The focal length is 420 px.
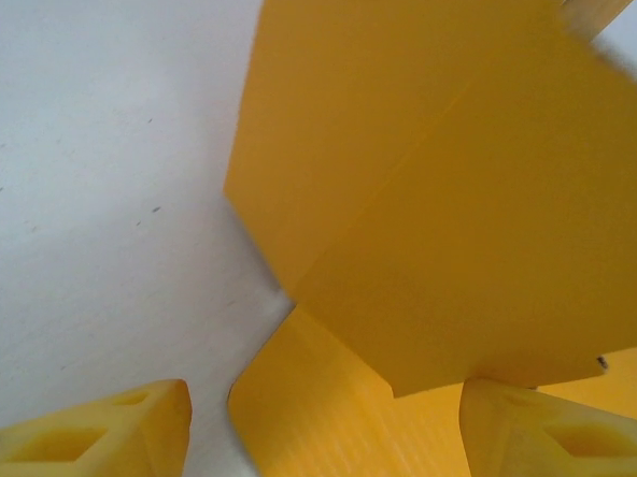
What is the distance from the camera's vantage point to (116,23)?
0.140 m

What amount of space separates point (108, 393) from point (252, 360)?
40 mm

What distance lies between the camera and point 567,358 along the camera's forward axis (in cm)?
7.0

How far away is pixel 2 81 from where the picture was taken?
0.390 feet

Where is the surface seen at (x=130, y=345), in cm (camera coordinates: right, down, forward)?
(-5.2, 2.9, 11.4)

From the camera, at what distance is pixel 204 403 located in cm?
11.8

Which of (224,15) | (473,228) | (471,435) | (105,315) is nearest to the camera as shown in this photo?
(473,228)

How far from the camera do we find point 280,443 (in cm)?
12.2

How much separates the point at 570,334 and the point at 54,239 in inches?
4.81

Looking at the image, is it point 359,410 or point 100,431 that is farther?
point 359,410

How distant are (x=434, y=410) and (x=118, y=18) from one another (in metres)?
0.173

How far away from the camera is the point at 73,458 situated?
0.225 ft

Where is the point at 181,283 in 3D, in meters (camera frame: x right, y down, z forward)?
(-0.041, 0.013, 0.125)

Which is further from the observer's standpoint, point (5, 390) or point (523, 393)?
point (5, 390)

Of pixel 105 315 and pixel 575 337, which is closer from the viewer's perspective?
pixel 575 337

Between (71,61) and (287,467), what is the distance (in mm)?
140

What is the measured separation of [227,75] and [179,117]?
2.7 centimetres

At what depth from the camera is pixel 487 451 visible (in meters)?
0.081

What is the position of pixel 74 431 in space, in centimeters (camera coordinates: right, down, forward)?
(-4.0, 3.2, 6.7)

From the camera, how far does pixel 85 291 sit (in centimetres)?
11.3

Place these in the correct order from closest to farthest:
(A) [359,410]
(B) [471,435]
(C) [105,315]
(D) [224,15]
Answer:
1. (B) [471,435]
2. (C) [105,315]
3. (A) [359,410]
4. (D) [224,15]

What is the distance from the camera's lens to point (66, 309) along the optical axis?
10.9 centimetres

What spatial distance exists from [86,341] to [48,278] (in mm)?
19
